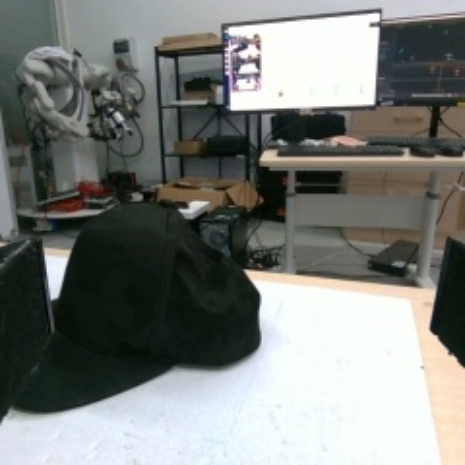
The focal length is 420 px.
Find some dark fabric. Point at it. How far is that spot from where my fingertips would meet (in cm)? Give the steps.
Where the fingertips would meet: at (229, 256), depth ≈ 11.2 cm
Dark fabric: at (157, 305), depth ≈ 32.4 cm
Ahead = object depth − fingertip depth = 32.4 − 11.2 = 21.2 cm
Right of the fingertips ≈ -3.8 cm
Down from the fingertips ≈ 5.0 cm
Straight-line distance = √(ahead² + right² + down²) = √(21.2² + (-3.8)² + 5.0²) = 22.1 cm
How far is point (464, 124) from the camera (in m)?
2.204
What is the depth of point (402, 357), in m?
0.343
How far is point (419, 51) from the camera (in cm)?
159.8
